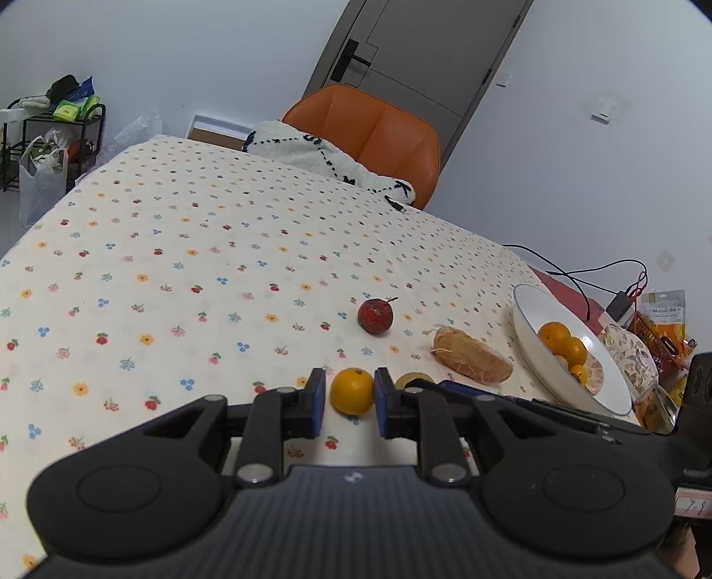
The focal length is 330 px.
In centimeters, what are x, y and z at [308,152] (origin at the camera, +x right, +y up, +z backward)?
(-11.3, 37.0, -78.8)

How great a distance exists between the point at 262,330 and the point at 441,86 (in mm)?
1807

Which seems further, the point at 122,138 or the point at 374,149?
the point at 122,138

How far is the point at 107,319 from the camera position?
0.146m

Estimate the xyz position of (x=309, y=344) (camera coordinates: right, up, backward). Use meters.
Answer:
(-0.027, -0.029, -0.205)

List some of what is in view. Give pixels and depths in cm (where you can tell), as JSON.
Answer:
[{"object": "flower-print tablecloth", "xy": [187, 250], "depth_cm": 22.1}, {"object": "white throw", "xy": [321, 156], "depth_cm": 80.0}, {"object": "stem", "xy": [392, 299]}, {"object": "orange chair", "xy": [378, 129], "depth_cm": 90.5}, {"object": "peeled pomelo-like segment", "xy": [473, 362], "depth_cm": 23.1}, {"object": "white bowl", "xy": [530, 330], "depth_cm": 27.7}]

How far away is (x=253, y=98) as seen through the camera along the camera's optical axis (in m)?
1.361

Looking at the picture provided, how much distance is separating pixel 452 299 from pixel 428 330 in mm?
83

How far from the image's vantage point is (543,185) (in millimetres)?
1134

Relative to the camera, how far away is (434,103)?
1.541 meters

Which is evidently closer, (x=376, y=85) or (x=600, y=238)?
(x=600, y=238)

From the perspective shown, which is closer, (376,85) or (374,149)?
(374,149)

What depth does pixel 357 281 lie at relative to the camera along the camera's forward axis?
0.947ft

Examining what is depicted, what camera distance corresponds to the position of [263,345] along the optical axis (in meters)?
0.188

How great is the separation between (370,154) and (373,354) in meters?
0.846

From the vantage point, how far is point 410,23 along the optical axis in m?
1.222

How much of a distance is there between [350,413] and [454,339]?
0.330 ft

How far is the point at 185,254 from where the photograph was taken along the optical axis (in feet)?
0.710
